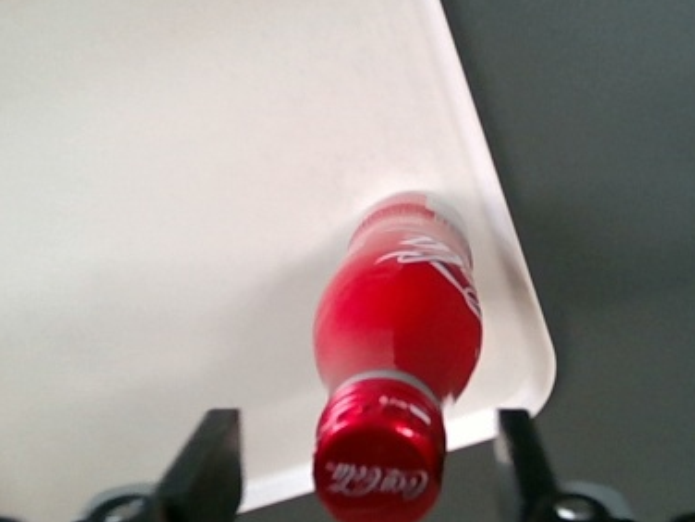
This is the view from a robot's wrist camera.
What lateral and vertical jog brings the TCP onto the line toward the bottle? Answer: Right: 0.9 centimeters and up: 1.7 centimeters.
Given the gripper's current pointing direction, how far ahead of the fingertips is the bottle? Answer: 3.5 centimeters.
